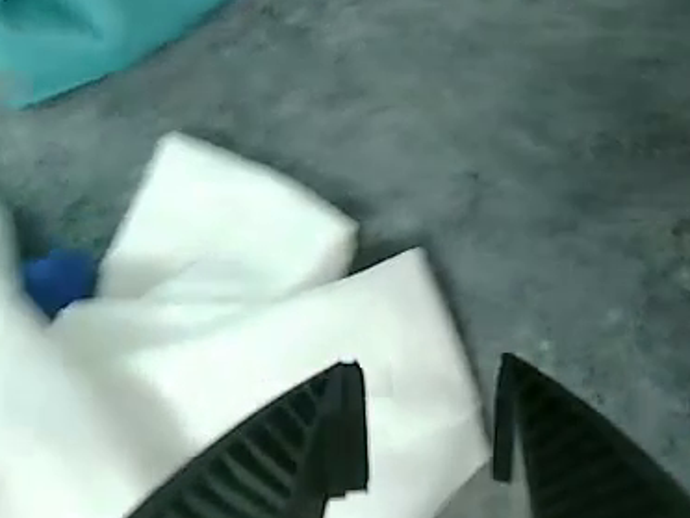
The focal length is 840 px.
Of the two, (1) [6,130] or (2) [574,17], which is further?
(1) [6,130]

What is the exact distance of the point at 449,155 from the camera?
23.6 centimetres

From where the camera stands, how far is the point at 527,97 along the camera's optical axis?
0.23 metres

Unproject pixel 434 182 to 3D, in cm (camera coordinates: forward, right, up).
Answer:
(23.7, 2.6, 2.2)

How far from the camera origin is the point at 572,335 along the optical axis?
0.23m

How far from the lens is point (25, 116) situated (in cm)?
26.8

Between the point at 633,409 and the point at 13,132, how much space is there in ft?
0.66

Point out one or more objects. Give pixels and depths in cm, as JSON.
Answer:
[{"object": "white shirt", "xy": [292, 342], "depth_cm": 21.9}]

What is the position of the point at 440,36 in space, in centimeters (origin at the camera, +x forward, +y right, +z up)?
(23.8, 2.7, 6.4)

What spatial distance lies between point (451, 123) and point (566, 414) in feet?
0.45

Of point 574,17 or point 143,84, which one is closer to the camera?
point 574,17

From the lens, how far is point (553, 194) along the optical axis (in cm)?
22.9

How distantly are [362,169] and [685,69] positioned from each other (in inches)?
3.69

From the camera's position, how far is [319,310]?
0.723 feet

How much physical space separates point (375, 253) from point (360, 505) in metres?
0.07

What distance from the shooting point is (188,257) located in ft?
0.79

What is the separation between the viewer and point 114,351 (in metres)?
0.22
